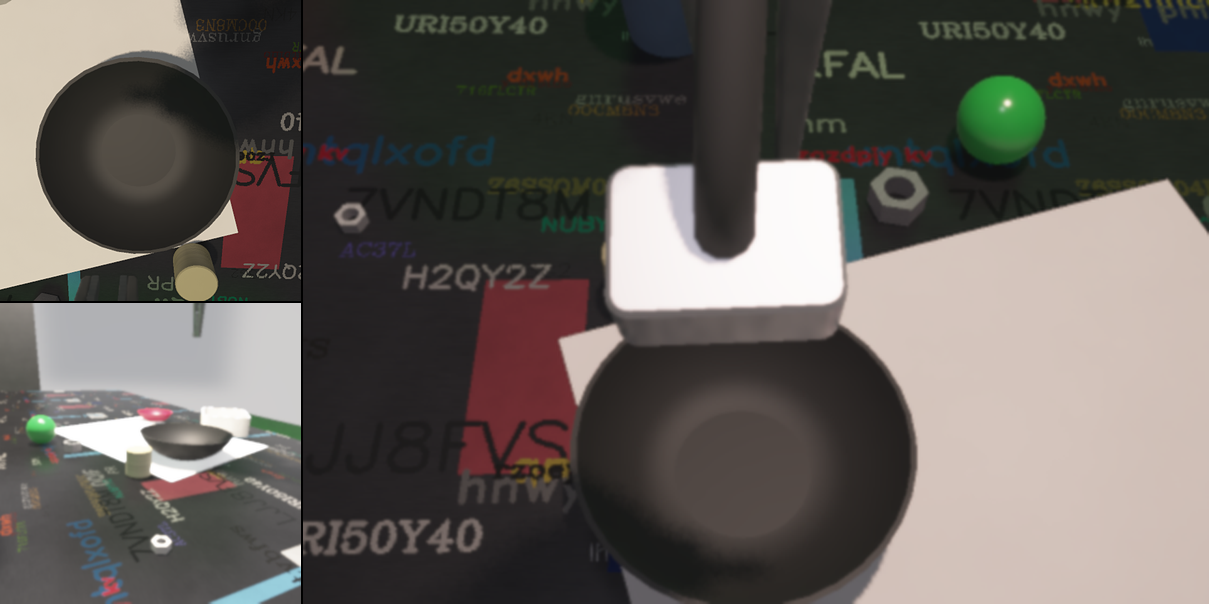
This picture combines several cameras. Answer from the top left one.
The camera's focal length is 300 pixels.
Query: Guess how far the bowl seen at (137,155) is from the lens. In cm, please.
Result: 30cm.
Query: I want to know how far the cylinder seen at (194,273) is from the camera. In cm, please.
Result: It's about 29cm away.
Query: Depth to the spot at pixel (293,176), please. In cm, please.
Result: About 31cm.
Query: The spot at pixel (188,225) — depth in cm?
Result: Close to 28cm.
Query: what is distance of the spot at pixel (2,9) to the camera
In cm, please.
Result: 27cm, roughly.
